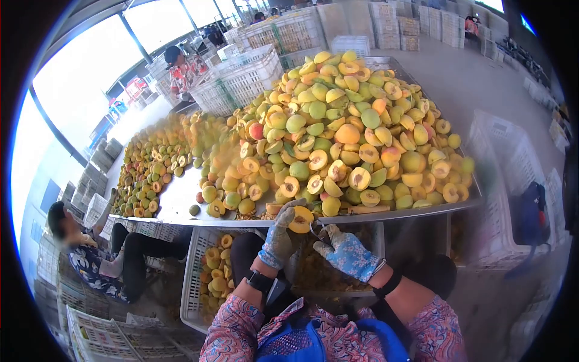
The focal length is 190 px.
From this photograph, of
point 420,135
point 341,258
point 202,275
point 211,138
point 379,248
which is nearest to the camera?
point 341,258

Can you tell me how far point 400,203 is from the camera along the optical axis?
1.438ft

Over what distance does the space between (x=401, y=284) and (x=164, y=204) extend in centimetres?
105.9

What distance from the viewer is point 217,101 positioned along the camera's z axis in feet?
3.207

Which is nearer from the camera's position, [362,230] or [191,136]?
[362,230]

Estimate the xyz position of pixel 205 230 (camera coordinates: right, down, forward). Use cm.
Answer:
(-47.5, 22.7, 88.3)

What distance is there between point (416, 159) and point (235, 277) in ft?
2.085

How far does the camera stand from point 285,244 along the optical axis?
0.386 m

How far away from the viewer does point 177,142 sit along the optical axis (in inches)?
40.02

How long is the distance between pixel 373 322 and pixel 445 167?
46.2cm

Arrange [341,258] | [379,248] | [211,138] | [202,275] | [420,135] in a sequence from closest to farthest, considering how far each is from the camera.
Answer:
[341,258] < [420,135] < [379,248] < [202,275] < [211,138]

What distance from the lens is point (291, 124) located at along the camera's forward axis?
54.2cm

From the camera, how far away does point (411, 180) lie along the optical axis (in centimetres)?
44.1

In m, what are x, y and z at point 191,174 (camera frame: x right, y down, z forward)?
(-0.539, -0.068, 0.859)

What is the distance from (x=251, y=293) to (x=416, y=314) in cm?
34.3

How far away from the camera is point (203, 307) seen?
703 millimetres

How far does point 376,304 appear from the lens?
14.91 inches

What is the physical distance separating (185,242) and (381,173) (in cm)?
127.1

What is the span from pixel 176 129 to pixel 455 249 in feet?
5.442

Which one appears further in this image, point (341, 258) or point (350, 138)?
point (350, 138)

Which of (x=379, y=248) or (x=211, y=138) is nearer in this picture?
(x=379, y=248)

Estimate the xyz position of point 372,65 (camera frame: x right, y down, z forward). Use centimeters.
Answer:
(50.9, -79.5, 95.0)

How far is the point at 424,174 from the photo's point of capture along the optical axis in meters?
0.465
